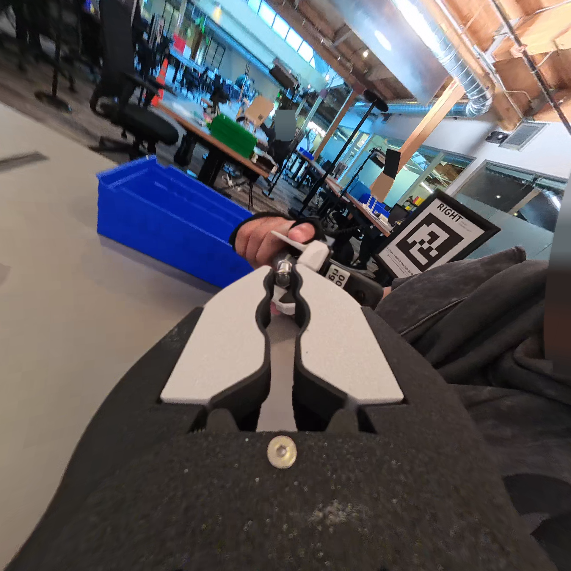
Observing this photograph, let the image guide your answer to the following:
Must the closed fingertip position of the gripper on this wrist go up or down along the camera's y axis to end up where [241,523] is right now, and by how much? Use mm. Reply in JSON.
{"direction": "down", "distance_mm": 50}

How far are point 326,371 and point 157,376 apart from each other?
0.048 meters

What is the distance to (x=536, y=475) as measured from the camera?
243 mm

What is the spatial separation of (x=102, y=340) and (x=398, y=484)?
34.4 cm

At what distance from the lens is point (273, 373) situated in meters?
0.398

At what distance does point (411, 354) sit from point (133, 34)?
16.288 feet

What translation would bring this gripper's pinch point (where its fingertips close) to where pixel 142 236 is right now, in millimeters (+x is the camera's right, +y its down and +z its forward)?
(-243, -74, 266)

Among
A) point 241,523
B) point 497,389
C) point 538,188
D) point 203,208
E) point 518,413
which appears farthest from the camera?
point 538,188

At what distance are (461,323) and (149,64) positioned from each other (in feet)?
18.102

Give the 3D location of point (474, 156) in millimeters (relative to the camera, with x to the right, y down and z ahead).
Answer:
(3338, -2286, 4238)

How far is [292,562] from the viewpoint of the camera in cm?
3.7

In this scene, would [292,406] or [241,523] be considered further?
[292,406]

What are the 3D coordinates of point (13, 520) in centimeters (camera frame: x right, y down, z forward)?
(-19.2, 16.6, 16.9)

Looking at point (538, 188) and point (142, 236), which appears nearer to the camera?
point (142, 236)

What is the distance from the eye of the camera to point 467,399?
1.066 feet

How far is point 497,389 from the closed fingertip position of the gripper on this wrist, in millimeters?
360

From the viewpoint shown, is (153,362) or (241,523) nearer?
(241,523)

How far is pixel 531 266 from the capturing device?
363mm

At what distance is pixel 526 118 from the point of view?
3.656 metres

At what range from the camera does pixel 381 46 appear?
3257 mm

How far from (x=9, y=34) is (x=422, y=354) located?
4687mm

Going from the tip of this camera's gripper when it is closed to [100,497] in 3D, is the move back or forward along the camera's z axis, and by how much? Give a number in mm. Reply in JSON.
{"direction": "back", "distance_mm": 100}

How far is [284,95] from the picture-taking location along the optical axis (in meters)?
4.189

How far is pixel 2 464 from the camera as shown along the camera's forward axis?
7.23 inches

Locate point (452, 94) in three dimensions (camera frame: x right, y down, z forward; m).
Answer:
(2.389, -2.738, 3.427)

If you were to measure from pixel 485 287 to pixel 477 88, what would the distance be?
4.334 meters

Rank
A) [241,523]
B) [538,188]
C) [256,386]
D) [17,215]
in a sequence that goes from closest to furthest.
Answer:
[241,523], [256,386], [17,215], [538,188]
